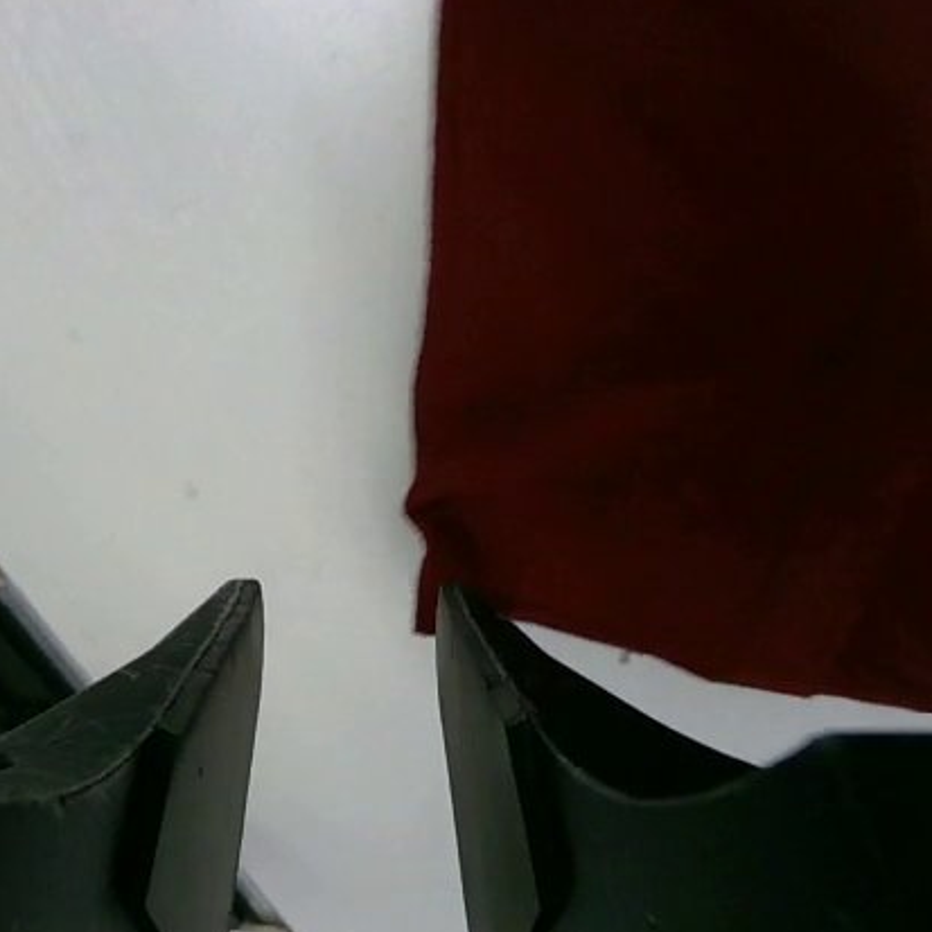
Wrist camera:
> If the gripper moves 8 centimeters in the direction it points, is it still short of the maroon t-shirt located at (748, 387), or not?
no
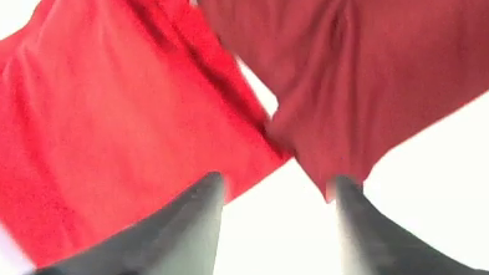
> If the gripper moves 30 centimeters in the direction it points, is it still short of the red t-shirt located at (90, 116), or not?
no
